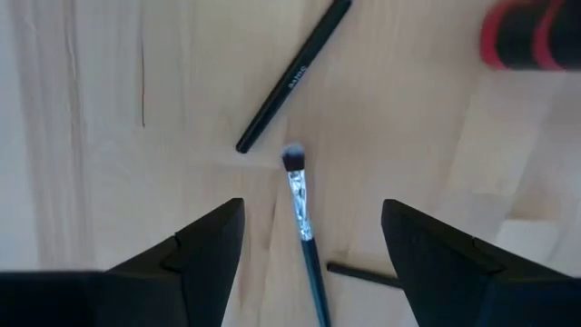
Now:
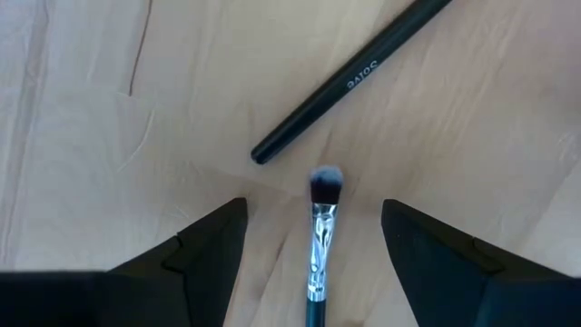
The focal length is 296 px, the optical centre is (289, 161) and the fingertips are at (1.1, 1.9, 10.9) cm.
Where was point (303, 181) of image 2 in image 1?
[277, 158]
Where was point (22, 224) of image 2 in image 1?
[93, 229]
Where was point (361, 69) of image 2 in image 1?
[295, 73]
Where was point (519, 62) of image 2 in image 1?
[409, 37]
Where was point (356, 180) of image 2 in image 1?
[314, 146]
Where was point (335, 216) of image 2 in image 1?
[305, 177]
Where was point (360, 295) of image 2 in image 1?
[339, 229]
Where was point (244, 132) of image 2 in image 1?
[227, 132]
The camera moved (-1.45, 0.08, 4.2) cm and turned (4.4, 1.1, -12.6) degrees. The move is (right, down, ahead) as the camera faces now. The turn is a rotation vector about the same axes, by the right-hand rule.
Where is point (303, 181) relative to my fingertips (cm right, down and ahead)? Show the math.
Same point in image 1: (277, 158)
Lens distortion: small
Corrected for the turn = (277, 158) rotated by (-4.4, -1.1, 12.6) degrees = (270, 177)
Parallax in x = 270 - 303 = -33 px
Pixels from centre = 270 - 289 = -19 px
Depth = (focal length × move right - pixels from centre × move ahead) / parallax = (296 × (-1.45) - (-19) × 4.2) / (-33) = (-429.2 - (-79.8)) / (-33) = -349.4 / (-33) = 10.6 cm
Right of the camera = (x - centre x) × depth / focal length = (303 - 289) × 10.6 / 296 = 0.5 cm
Down from the camera = (y - centre y) × depth / focal length = (181 - 161) × 10.6 / 296 = 0.7 cm
Offset = (right, down, depth) - fingertips = (0.5, 0.7, 10.6) - (1.1, 1.9, 10.9) = (-0.6, -1.2, -0.3) cm
Between the fingers? maybe
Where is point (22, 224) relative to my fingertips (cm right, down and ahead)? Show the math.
Same point in image 1: (93, 229)
Lens distortion: small
Corrected for the turn = (93, 229) rotated by (-4.4, -1.1, 12.6) degrees = (69, 208)
Parallax in x = 69 - 22 = 47 px
Pixels from centre = 69 - 289 = -220 px
Depth = (focal length × move right - pixels from centre × move ahead) / parallax = (296 × (-1.45) - (-220) × 4.2) / 47 = (-429.2 - (-924)) / 47 = 494.8 / 47 = 10.5 cm
Right of the camera = (x - centre x) × depth / focal length = (22 - 289) × 10.5 / 296 = -9.5 cm
Down from the camera = (y - centre y) × depth / focal length = (224 - 161) × 10.5 / 296 = 2.2 cm
Offset = (right, down, depth) - fingertips = (-9.5, 2.2, 10.5) - (1.1, 1.9, 10.9) = (-10.6, 0.3, -0.4) cm
Between the fingers? no
